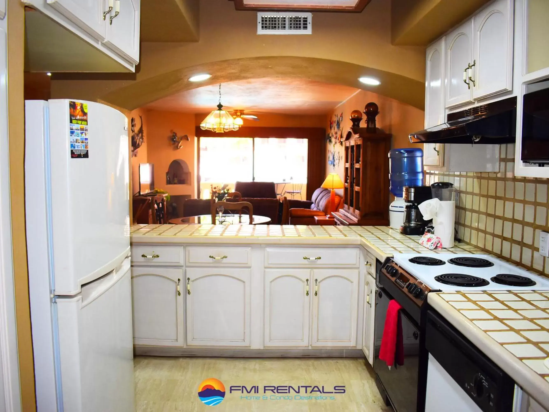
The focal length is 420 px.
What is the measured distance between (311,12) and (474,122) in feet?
5.04

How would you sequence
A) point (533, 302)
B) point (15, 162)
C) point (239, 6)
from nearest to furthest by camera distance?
1. point (15, 162)
2. point (533, 302)
3. point (239, 6)

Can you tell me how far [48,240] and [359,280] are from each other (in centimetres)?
200

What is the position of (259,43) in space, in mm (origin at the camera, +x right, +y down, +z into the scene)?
(-105, -1118, 2915)

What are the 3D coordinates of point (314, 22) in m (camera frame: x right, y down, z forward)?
(0.28, -1.25, 2.90)

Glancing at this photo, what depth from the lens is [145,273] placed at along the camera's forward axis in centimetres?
286

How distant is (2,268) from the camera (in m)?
1.23

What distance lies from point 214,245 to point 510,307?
5.95ft

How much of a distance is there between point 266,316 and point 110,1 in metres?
2.06

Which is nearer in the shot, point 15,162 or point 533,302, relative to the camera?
point 15,162

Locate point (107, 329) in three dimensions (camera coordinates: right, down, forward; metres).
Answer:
(-0.68, 0.51, 1.74)

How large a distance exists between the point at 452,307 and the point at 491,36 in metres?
1.26

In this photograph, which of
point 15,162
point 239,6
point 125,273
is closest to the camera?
point 15,162

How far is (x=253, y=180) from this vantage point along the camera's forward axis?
34.2ft

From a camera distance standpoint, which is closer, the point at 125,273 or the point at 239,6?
the point at 125,273

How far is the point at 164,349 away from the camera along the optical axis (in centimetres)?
296

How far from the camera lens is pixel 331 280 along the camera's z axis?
113 inches

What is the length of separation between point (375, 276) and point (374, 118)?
2.76m

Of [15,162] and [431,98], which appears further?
[431,98]

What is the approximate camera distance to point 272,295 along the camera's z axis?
9.45 ft

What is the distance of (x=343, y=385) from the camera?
8.67ft

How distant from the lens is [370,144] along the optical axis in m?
4.73

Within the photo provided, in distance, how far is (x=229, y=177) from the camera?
10430 millimetres
